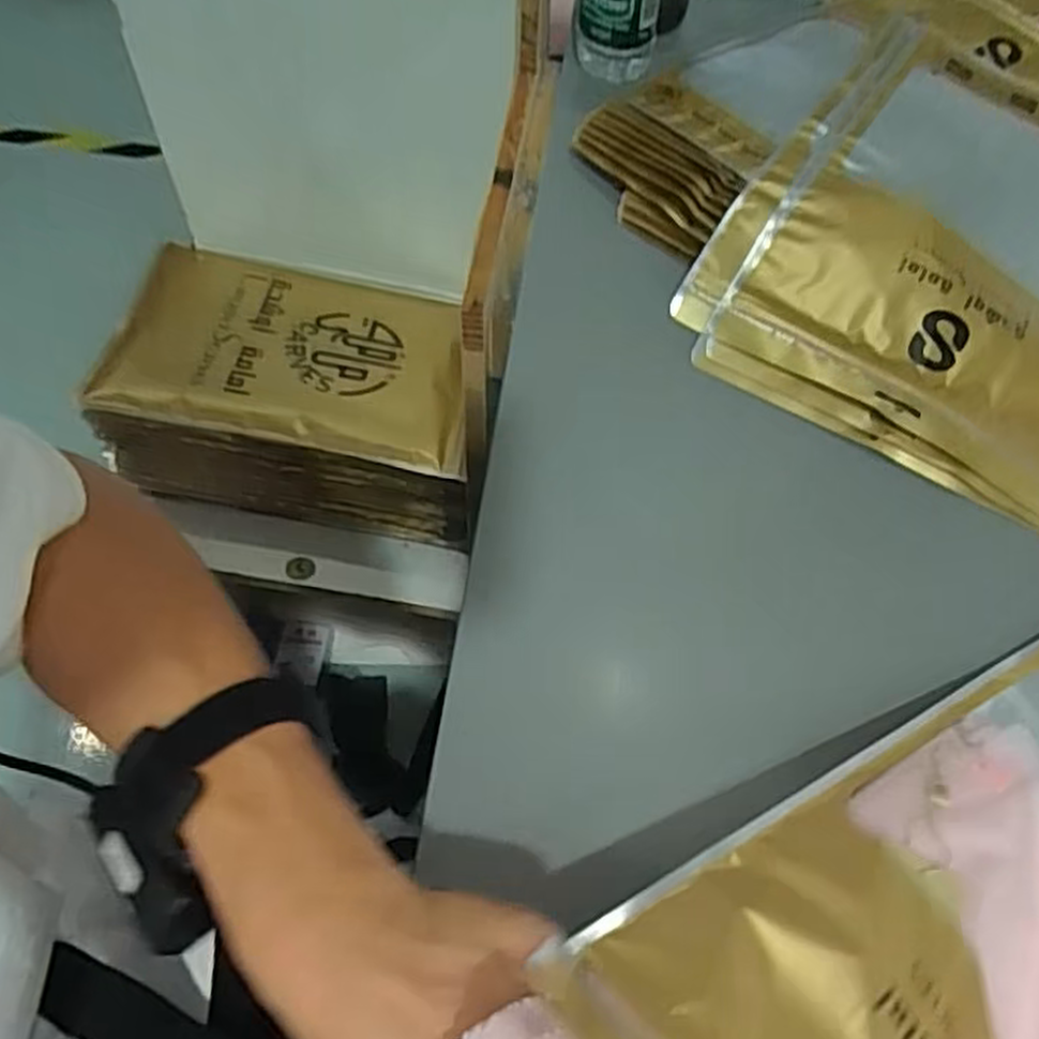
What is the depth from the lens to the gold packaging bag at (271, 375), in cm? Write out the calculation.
Opposite edges: (92, 370), (464, 439)
Actual size across the line of sight ~ 36.1 cm
Size in pixels = sqrt((464 - 92)**2 + (439 - 370)**2) = 378 px
Focal length ~ 840 px
Distance from the camera = focal length * actual size / size in pixels = 840 * 36.1 / 378 = 80.2 cm
